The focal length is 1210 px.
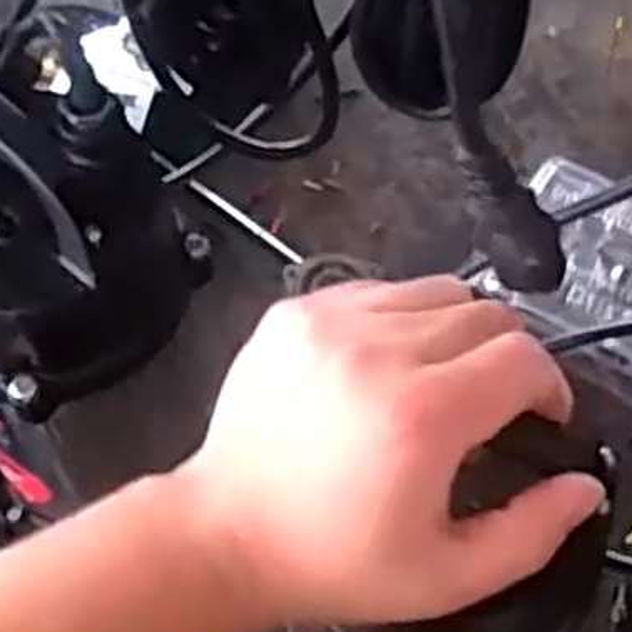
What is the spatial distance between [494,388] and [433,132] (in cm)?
59.2

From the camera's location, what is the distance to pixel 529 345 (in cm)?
36.8

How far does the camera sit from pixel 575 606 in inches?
18.48

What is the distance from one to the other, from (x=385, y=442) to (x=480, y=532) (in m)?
0.050

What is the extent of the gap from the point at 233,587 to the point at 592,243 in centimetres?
55.1

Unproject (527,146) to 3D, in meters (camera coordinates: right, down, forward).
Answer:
(0.165, -0.132, 0.931)

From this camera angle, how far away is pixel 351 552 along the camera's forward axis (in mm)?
364

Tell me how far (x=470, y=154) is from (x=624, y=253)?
1.830 feet

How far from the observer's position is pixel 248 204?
0.899m

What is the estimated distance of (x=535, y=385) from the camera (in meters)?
0.367

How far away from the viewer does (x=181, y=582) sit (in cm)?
37.6

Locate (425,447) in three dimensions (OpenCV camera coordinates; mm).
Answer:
(32, 38, 351)

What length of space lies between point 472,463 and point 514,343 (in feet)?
0.181

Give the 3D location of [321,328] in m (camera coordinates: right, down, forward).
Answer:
(0.002, 0.004, 0.375)

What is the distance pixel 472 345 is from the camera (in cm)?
36.2

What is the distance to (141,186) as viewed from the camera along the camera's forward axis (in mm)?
515

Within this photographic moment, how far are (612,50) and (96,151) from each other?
1.939 ft

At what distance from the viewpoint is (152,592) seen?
371 mm
